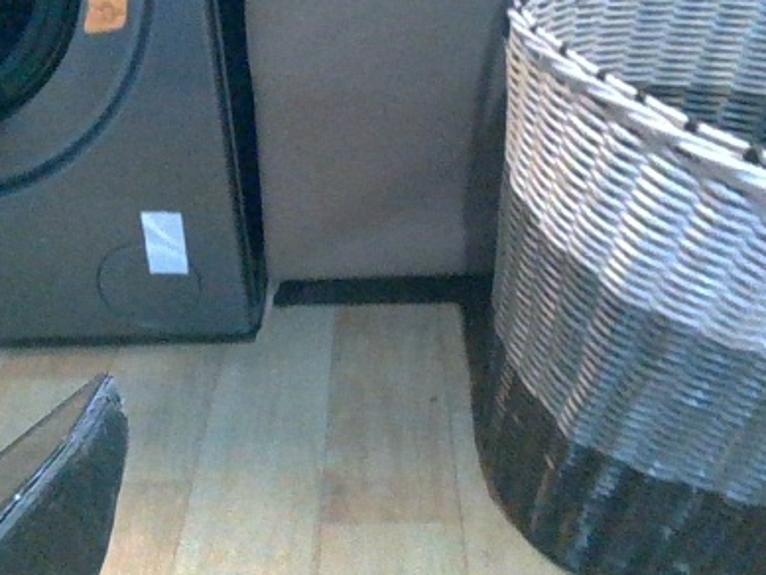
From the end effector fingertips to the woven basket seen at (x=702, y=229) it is 370mm.
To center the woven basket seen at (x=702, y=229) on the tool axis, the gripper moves 174mm to the right and 153mm down.
